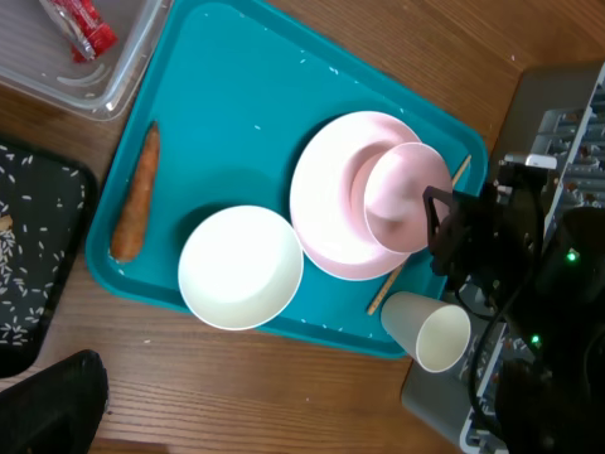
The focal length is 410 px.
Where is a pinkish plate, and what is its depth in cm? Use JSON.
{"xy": [364, 133], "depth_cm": 44.8}
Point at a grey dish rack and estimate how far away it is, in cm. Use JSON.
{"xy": [569, 130], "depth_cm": 47.3}
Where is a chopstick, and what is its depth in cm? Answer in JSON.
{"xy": [465, 164], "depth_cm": 52.5}
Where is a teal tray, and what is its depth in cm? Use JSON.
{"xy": [248, 82], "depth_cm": 39.8}
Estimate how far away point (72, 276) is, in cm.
36.7
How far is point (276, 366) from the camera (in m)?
0.470
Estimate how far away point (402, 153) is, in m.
0.442
